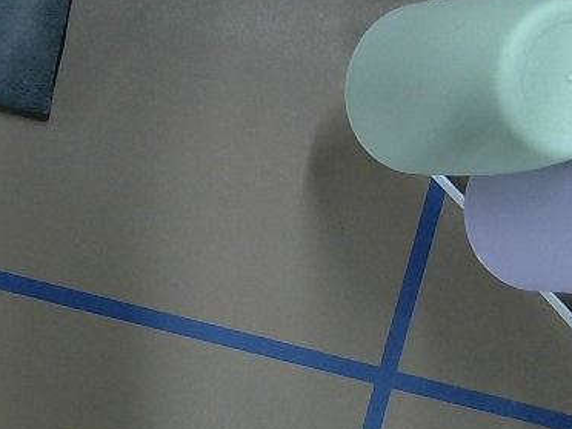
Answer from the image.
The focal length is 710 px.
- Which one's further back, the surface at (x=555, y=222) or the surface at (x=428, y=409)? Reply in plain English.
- Of the surface at (x=555, y=222) and the surface at (x=428, y=409), the more remote from the camera is the surface at (x=428, y=409).
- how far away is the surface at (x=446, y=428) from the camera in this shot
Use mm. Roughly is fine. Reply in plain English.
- The depth of the surface at (x=446, y=428) is 401 millimetres.
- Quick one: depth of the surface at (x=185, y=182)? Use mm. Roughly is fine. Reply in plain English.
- The distance from the camera to the surface at (x=185, y=182) is 387 millimetres.
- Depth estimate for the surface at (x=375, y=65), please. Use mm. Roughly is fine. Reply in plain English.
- Measured from the camera, the surface at (x=375, y=65) is 307 millimetres away.
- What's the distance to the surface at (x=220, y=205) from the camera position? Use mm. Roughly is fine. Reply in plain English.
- From where the picture was taken, the surface at (x=220, y=205) is about 389 millimetres away.
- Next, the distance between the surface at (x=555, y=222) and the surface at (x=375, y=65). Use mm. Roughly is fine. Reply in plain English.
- The Euclidean distance from the surface at (x=555, y=222) to the surface at (x=375, y=65) measures 96 millimetres.
